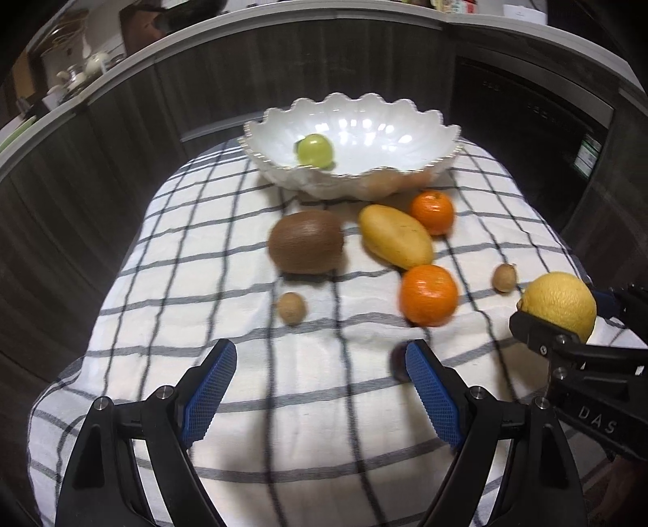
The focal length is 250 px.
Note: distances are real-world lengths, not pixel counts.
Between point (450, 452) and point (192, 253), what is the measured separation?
0.294 m

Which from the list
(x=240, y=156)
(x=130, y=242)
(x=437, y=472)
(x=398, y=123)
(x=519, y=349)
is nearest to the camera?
(x=437, y=472)

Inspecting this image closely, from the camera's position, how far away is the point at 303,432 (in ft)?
0.451

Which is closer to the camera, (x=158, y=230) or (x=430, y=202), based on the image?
(x=430, y=202)

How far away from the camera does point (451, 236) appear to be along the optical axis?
0.232m

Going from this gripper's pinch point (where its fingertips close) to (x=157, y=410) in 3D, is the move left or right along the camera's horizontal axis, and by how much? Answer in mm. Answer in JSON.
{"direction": "left", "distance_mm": 52}

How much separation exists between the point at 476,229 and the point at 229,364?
267 millimetres

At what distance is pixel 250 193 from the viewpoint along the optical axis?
0.992 ft

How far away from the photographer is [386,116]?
344mm

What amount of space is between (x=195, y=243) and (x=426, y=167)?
0.253m

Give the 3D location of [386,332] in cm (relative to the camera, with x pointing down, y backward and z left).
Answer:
(3.9, -16.5, -4.5)

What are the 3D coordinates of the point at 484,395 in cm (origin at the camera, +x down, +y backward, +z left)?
(4.1, -6.6, -5.7)

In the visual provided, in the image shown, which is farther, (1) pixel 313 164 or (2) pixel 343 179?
(1) pixel 313 164

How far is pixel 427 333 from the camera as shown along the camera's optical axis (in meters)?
0.159

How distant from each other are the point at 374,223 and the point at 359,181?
4.0 centimetres

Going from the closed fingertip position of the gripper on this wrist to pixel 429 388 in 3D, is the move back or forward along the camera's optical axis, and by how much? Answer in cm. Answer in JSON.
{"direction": "back", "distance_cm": 4.7}

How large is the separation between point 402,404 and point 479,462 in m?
0.109

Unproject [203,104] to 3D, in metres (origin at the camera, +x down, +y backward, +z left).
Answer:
(-0.581, -0.628, 0.399)

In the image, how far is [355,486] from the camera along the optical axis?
0.369 ft

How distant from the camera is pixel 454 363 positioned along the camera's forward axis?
156mm

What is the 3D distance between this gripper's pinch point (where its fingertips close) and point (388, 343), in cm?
5.9

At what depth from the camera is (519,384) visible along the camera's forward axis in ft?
0.443

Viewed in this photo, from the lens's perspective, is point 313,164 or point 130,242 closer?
point 313,164

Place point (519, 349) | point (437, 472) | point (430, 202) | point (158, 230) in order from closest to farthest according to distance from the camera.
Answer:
1. point (437, 472)
2. point (519, 349)
3. point (430, 202)
4. point (158, 230)

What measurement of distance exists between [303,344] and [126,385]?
6.65 inches

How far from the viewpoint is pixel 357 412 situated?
14.3cm

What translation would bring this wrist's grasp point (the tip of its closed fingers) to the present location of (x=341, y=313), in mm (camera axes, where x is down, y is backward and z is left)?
(-7, -53, -15)
